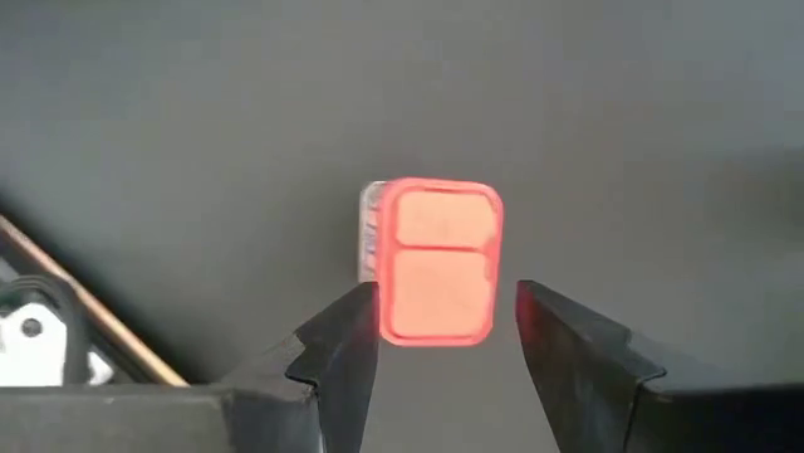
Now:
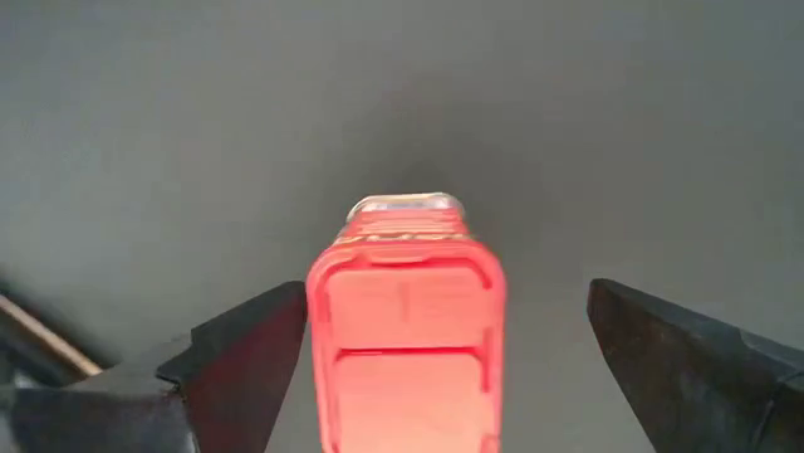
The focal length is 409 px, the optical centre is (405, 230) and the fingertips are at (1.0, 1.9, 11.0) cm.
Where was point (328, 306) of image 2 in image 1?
[396, 215]
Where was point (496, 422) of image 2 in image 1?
[492, 301]
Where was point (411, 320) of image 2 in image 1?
[445, 227]
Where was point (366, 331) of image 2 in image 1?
[417, 233]
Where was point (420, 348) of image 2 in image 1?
[449, 247]
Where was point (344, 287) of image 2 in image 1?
[407, 203]
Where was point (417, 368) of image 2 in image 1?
[446, 260]
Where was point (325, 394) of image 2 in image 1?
[386, 277]
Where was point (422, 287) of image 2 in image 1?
[454, 206]
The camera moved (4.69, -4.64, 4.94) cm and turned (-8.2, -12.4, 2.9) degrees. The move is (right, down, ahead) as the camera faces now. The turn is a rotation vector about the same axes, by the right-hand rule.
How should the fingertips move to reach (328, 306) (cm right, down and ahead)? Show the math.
Same point in image 1: (396, 215)
Lens distortion: small
Corrected for the turn = (396, 215) rotated by (8.2, 12.4, -2.9) degrees = (484, 153)
Disparity in x = 484 − 328 = 156 px
Pixels from centre = 484 − 405 = 79 px
Depth = (focal length × move right − pixels from centre × move ahead) / disparity = (409 × 4.69 − 79 × 4.94) / 156 = (1918.21 − 390.26) / 156 = 1527.95 / 156 = 9.8 cm
Right of the camera = (x − centre x) × depth / focal length = (328 − 405) × 9.8 / 409 = -1.8 cm
Down from the camera = (y − centre y) × depth / focal length = (306 − 230) × 9.8 / 409 = 1.8 cm
Offset = (right, down, depth) − fingertips = (-1.8, 1.8, 9.8) − (1.0, 1.9, 11.0) = (-2.8, -0.1, -1.2) cm
Would the fingertips close on that exact spot? maybe
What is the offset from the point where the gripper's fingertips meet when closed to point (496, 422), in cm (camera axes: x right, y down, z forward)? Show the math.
Same point in image 1: (492, 301)
Lens distortion: small
Corrected for the turn = (492, 301) rotated by (8.2, 12.4, -2.9) degrees = (591, 238)
Disparity in y = 238 − 422 = -184 px
Pixels from centre = 238 − 230 = 8 px
Depth = (focal length × move down − pixels from centre × move ahead) / disparity = (409 × (-4.64) − 8 × 4.94) / (-184) = (-1897.76 − 39.52) / (-184) = -1937.28 / (-184) = 10.5 cm
Right of the camera = (x − centre x) × depth / focal length = (496 − 405) × 10.5 / 409 = 2.3 cm
Down from the camera = (y − centre y) × depth / focal length = (422 − 230) × 10.5 / 409 = 4.9 cm
Offset = (right, down, depth) − fingertips = (2.3, 4.9, 10.5) − (1.0, 1.9, 11.0) = (1.3, 3.0, -0.5) cm
Would the fingertips close on that exact spot? no
